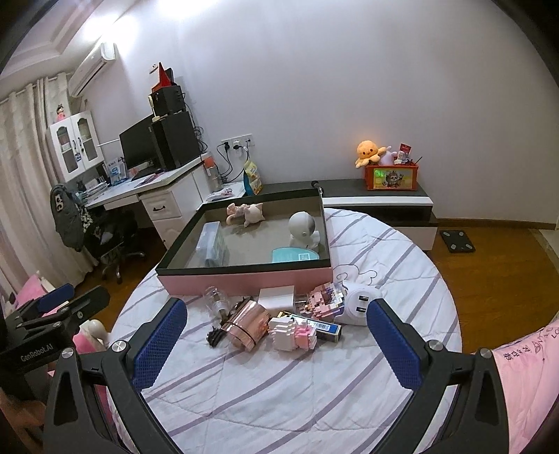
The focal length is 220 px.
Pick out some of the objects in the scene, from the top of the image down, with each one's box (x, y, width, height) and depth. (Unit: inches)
- orange octopus plush: [355, 140, 35, 28], 43.1 in
- pink plush toy: [378, 146, 20, 20], 42.1 in
- small rectangular box: [365, 164, 54, 26], 42.9 in
- large pink box: [156, 189, 177, 107], 18.3 in
- pink plush toy: [226, 203, 22, 22], 18.0 in
- white astronaut figurine: [288, 212, 32, 39], 13.0 in
- clear plastic box: [195, 221, 32, 46], 13.3 in
- teal box: [272, 247, 47, 16], 12.4 in
- pink building block toy: [300, 283, 44, 37], 10.2 in
- white box: [257, 286, 38, 31], 10.9 in
- clear glass bottle: [204, 286, 28, 38], 10.6 in
- rose gold cylinder: [222, 300, 49, 51], 9.1 in
- small rectangular box: [277, 312, 65, 31], 8.8 in
- pink building block toy: [268, 317, 49, 34], 8.5 in

